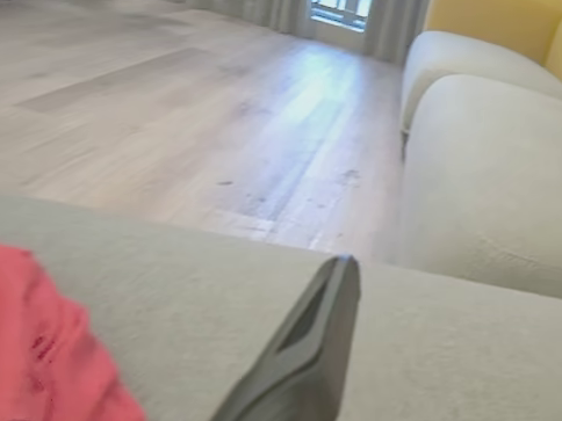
- What's the z-distance of the spot at pixel (x=6, y=326) from the camera in cm?
- roughly 23 cm
- Report the depth difference of the spot at pixel (x=144, y=1) with respect to the spot at pixel (x=40, y=17). In cm, please.
- roughly 91 cm
- How far from the camera would you say the spot at pixel (x=79, y=419) is in cm?
- roughly 22 cm
- The spot at pixel (x=258, y=70) and the spot at pixel (x=303, y=233): which is further from the camera?
- the spot at pixel (x=258, y=70)
- distance from camera to the spot at pixel (x=203, y=34) in cm?
- roughly 303 cm
- Quick check: how far is the spot at pixel (x=203, y=34) from the spot at pixel (x=144, y=1) in cm?
- roughly 67 cm
